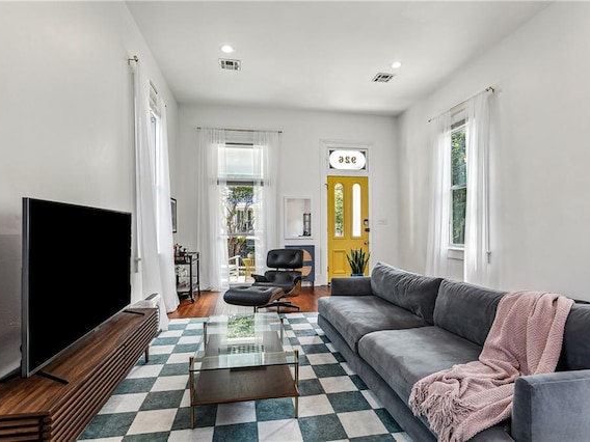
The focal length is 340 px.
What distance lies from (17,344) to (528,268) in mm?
4144

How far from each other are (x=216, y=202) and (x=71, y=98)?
11.6 feet

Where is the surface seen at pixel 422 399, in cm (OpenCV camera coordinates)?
(56, 78, 147)

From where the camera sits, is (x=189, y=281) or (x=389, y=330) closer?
(x=389, y=330)

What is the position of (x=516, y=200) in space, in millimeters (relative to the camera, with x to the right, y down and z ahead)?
(2362, -216, 3558)

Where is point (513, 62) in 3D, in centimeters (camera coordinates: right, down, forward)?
(236, -171, 361)

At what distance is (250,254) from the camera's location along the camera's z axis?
5.91m

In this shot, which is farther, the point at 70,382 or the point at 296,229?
the point at 296,229

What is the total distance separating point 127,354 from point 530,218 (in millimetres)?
3753

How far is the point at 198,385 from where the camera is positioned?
197 centimetres

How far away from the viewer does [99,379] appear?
5.46ft

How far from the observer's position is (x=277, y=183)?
594 cm

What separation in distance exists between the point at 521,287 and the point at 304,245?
341 cm

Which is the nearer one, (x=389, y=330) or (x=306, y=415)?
(x=306, y=415)

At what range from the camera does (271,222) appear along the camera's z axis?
19.1ft

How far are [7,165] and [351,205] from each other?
17.3 ft

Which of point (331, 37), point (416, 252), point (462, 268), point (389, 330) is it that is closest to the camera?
point (389, 330)

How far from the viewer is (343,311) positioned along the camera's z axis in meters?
2.79

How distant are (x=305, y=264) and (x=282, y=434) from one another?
4169 mm

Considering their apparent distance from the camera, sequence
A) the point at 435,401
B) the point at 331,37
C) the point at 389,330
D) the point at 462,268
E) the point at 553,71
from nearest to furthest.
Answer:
the point at 435,401 < the point at 389,330 < the point at 553,71 < the point at 331,37 < the point at 462,268

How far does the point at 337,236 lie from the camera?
6248 mm

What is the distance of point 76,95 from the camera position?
7.56 ft

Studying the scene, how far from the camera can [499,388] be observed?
141cm
